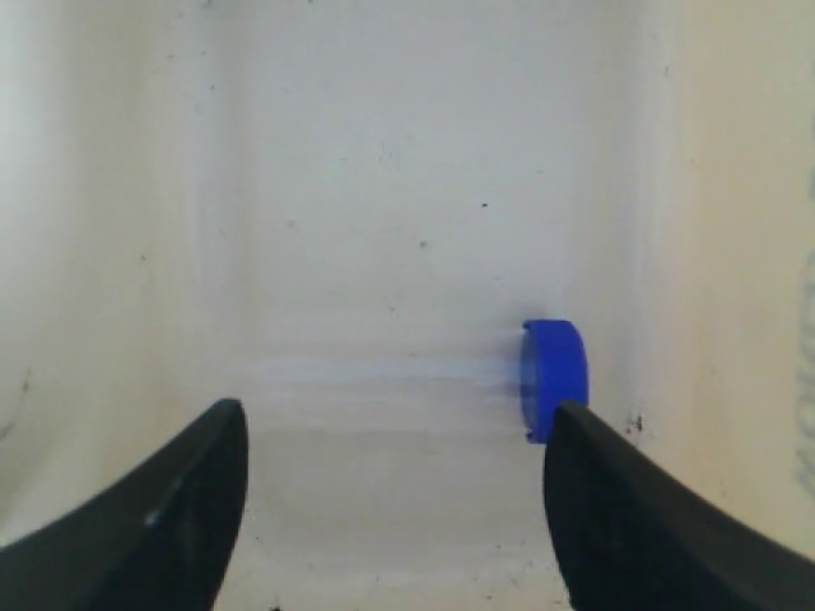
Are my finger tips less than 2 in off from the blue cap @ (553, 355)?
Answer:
nope
